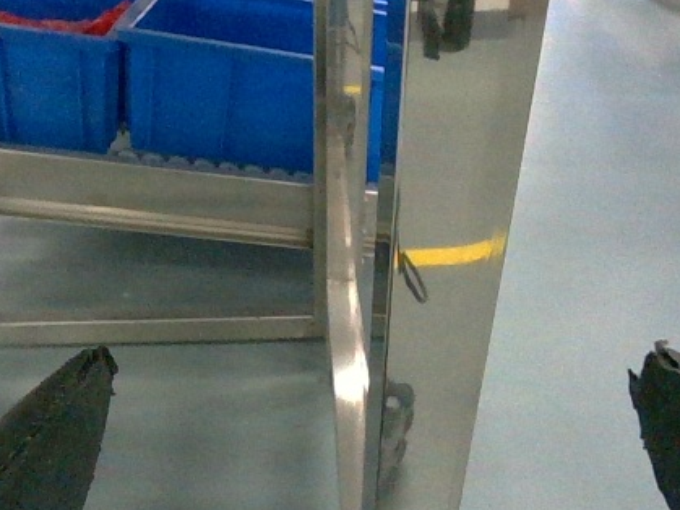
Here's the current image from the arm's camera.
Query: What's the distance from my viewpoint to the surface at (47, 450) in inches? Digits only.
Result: 3.3
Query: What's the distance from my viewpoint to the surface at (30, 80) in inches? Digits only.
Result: 32.3
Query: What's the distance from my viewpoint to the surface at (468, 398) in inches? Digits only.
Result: 10.0
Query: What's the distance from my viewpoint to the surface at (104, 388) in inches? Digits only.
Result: 4.0
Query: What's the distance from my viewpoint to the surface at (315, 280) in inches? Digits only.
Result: 35.0
